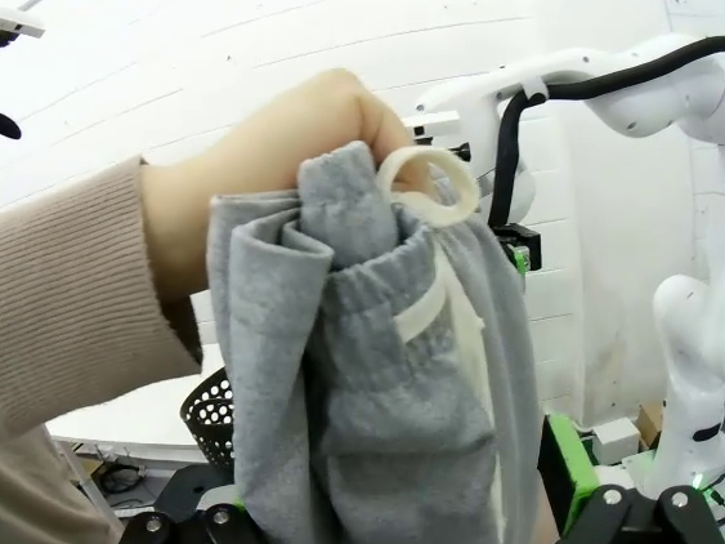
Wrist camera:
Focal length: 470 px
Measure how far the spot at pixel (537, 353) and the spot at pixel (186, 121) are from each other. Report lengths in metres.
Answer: I'd say 1.650 metres.
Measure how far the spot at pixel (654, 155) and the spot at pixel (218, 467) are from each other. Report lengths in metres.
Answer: I'd say 1.746 metres.
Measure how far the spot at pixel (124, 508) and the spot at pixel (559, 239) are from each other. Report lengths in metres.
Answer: I'd say 2.127 metres.
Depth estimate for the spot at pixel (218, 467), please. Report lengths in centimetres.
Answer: About 62.4 centimetres from the camera.
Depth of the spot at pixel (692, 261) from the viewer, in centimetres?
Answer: I'd estimate 156.6 centimetres.
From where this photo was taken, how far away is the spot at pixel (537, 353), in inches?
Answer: Depth: 68.0 inches.
